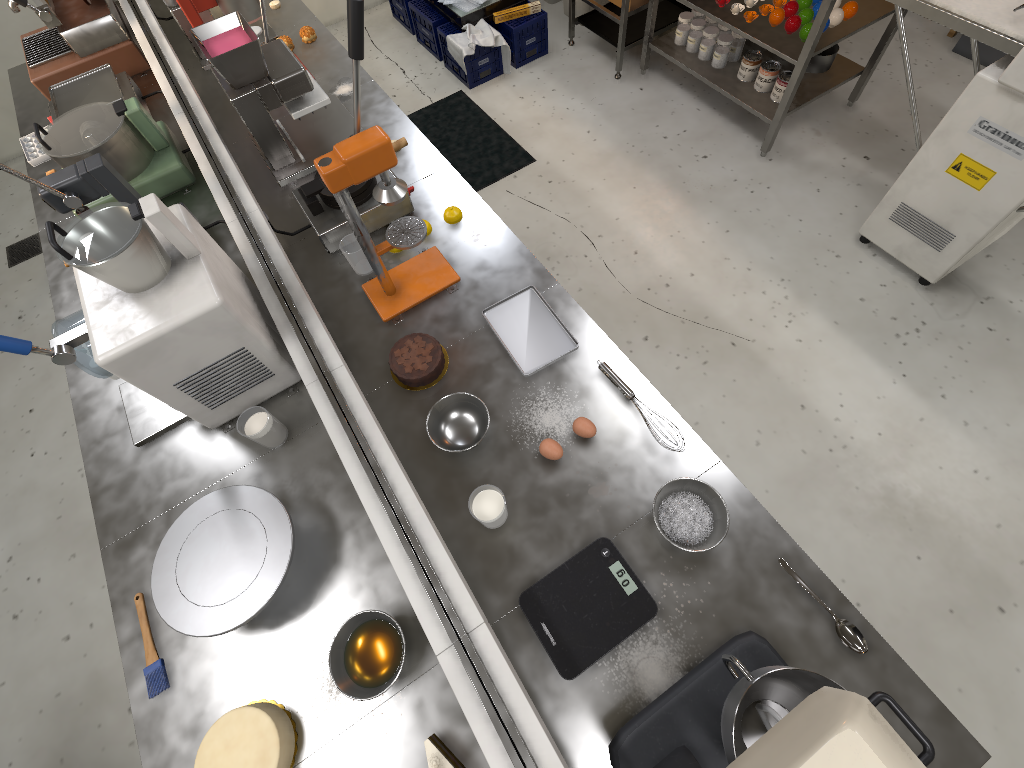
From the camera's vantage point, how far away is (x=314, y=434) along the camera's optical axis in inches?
44.79

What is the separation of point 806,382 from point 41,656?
321.0cm

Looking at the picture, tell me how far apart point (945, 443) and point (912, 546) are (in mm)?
460

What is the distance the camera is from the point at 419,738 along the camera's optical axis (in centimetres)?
84.6

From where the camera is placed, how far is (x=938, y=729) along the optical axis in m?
0.787

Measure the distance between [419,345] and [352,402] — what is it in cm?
24.5

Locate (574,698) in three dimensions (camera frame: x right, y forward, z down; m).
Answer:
(0.112, 0.852, 0.563)

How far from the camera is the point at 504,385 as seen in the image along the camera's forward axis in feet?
3.777

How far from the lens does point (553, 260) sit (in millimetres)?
2447

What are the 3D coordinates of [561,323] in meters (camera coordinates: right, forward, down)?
(0.126, 1.207, -0.154)

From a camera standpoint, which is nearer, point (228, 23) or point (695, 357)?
point (228, 23)

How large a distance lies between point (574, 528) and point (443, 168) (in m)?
1.183

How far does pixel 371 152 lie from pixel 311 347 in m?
0.429

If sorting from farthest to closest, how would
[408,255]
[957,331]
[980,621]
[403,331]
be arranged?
[957,331], [980,621], [408,255], [403,331]

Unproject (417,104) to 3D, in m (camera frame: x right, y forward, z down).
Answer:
(-0.627, 3.156, -1.855)

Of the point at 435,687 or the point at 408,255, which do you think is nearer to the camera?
the point at 435,687

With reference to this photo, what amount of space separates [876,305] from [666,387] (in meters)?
1.053

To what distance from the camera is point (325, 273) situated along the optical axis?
1.368m

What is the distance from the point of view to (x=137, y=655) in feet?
3.117

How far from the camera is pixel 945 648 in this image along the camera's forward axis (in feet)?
5.106

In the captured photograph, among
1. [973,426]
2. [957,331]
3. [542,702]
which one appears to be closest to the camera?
[542,702]

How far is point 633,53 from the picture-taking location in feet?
10.484

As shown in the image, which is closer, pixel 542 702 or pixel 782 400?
pixel 542 702
